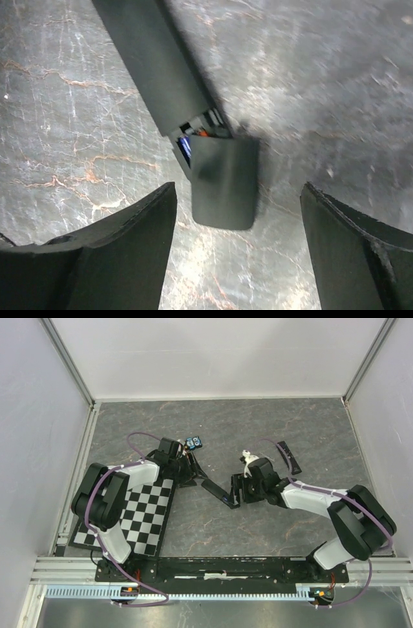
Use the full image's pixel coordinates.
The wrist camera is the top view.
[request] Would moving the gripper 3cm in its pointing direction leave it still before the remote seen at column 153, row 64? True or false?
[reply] True.
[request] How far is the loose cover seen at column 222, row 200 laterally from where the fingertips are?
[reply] 0.9cm left or so.
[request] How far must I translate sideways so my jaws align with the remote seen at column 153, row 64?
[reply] Maybe 4.7cm left.
